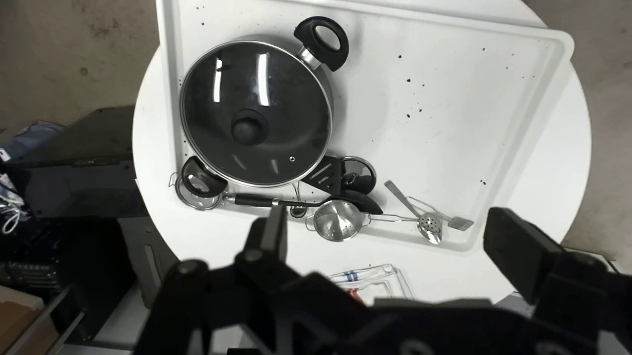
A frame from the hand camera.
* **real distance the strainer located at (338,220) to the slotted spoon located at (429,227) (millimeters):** 179
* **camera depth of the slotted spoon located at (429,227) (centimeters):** 70.7
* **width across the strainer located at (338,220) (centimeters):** 8.7
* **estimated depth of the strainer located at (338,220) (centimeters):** 69.7
